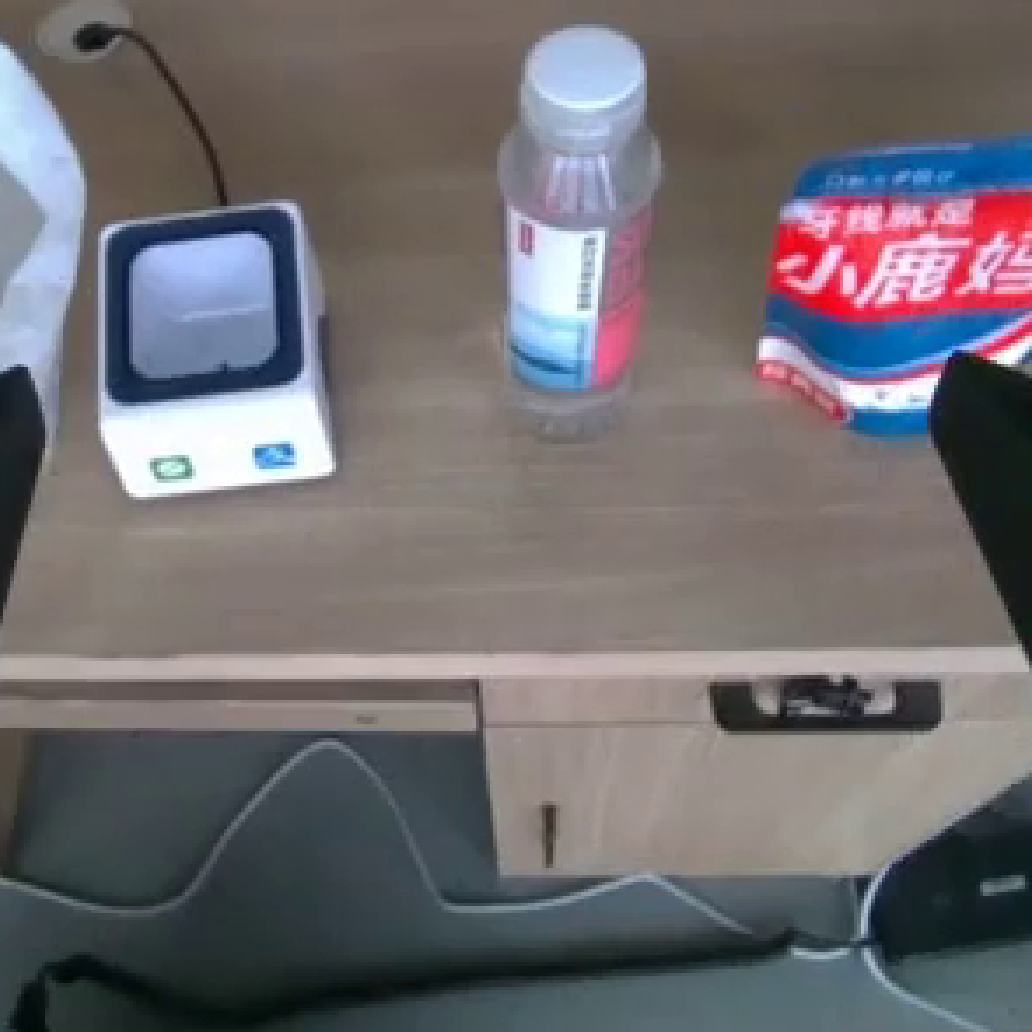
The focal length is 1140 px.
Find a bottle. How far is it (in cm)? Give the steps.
Position in the image: (578, 162)
Edge pixels: (509, 232), (648, 232)
Size in pixels = 648 - 509 = 139 px
True size ≈ 4.8 cm
Depth = focal length × true size / size in pixels = 1140 × 4.8 / 139 = 39.4 cm
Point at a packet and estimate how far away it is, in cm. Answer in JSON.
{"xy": [949, 239], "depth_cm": 42.0}
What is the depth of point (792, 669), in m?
0.484
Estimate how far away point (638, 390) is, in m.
0.533
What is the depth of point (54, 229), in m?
0.514
